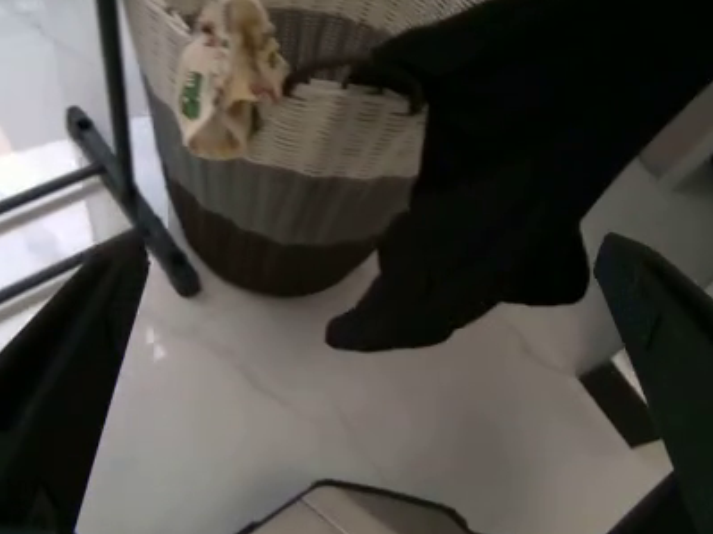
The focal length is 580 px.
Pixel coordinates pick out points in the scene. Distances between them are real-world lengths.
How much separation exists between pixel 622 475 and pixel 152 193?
918 mm

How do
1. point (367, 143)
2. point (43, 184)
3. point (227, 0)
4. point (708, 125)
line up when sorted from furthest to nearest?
1. point (708, 125)
2. point (43, 184)
3. point (367, 143)
4. point (227, 0)

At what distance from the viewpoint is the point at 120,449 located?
782 millimetres

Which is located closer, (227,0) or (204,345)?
(227,0)

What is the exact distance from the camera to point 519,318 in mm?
1114

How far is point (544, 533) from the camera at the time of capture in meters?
0.919

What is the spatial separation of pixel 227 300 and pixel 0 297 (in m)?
0.328

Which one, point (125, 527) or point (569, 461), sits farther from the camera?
point (569, 461)

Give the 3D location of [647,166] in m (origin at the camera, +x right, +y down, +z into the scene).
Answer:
(0.728, -0.252, 1.507)

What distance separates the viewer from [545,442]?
100.3 centimetres

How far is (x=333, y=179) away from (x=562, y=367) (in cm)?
62.8

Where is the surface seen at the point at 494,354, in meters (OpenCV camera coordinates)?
(0.244, 0.158, 1.065)

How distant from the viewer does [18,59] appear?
100.6 cm

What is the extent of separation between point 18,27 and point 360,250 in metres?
0.774

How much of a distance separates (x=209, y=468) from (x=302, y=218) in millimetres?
379

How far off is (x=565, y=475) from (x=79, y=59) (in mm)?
1126

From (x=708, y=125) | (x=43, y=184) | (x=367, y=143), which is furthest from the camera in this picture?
(x=708, y=125)

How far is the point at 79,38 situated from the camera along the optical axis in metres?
1.068

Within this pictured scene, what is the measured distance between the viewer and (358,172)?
70.6cm

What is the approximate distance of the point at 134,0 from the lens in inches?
23.65

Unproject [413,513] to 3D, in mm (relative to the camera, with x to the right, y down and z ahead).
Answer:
(61, 267, 635)

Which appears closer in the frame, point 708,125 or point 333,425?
point 333,425

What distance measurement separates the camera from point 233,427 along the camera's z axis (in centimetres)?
85.5
